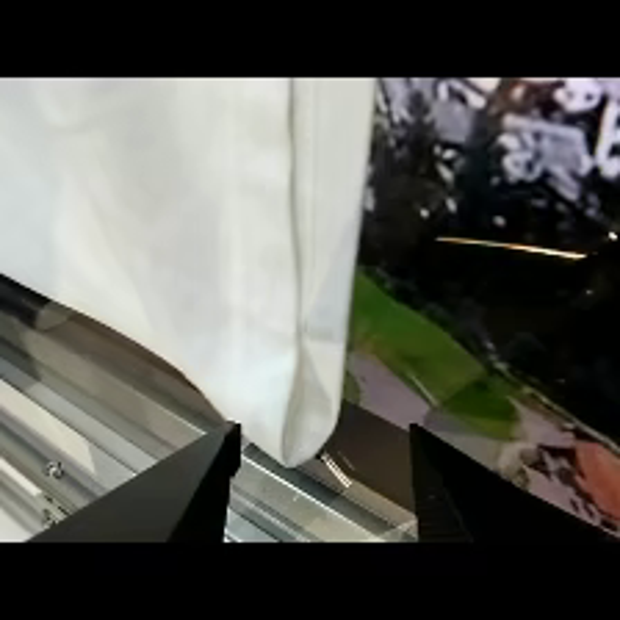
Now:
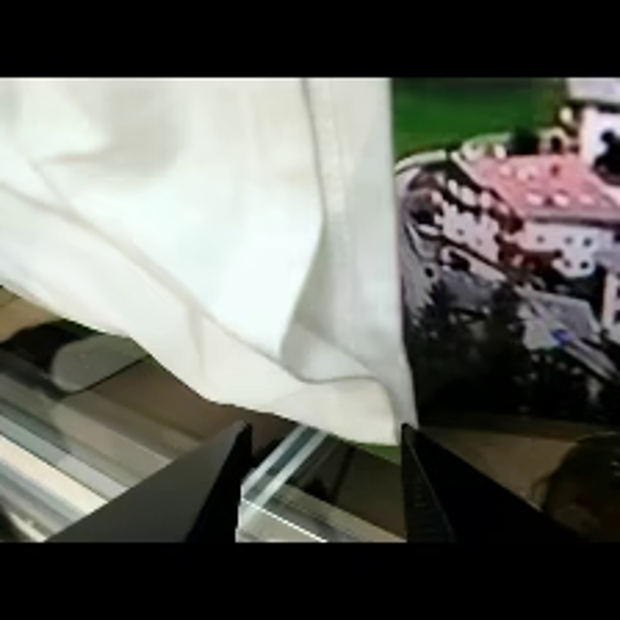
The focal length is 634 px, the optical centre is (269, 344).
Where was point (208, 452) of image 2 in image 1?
on the gripper
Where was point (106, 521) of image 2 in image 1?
on the gripper
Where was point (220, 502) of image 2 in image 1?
on the gripper
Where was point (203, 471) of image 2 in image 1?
on the gripper
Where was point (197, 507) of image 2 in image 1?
on the gripper
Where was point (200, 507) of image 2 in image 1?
on the gripper
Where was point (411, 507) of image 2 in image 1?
on the gripper
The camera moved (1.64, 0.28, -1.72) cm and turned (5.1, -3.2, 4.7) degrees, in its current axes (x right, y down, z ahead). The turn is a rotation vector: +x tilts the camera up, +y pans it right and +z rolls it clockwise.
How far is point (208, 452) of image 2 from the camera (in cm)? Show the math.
Same point in image 1: it moves with the camera, so can't triangulate
Depth by eye ≈ 14.3 cm
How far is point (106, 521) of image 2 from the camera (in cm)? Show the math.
Same point in image 1: it moves with the camera, so can't triangulate
Depth by eye ≈ 10.9 cm
